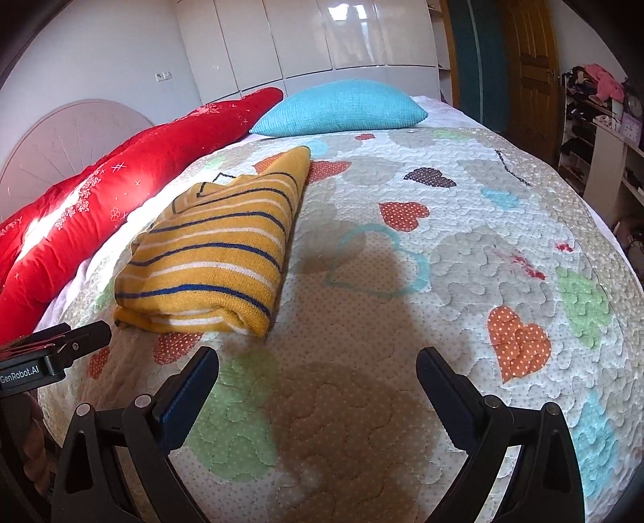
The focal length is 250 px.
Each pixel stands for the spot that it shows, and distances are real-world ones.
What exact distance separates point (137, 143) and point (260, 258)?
68.6 cm

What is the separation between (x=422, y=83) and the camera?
139.0cm

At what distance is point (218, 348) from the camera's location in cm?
18.0

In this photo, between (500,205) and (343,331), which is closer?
(343,331)

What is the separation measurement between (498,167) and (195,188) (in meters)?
0.489

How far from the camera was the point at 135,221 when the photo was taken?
439mm

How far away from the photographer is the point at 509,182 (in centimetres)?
26.3

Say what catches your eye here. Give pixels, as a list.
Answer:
- wooden door [531, 77]

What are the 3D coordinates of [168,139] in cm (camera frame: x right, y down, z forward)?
(-42.5, -39.3, 53.2)

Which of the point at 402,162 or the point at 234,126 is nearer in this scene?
the point at 402,162

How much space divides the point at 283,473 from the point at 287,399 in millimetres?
49

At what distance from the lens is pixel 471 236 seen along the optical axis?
0.686 ft

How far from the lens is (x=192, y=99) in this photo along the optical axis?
1.630 metres

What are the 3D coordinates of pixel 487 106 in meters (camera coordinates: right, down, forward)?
(2.017, -2.038, 1.875)

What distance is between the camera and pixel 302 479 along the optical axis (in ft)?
0.344

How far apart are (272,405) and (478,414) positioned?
120 mm

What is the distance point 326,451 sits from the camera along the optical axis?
0.115 metres
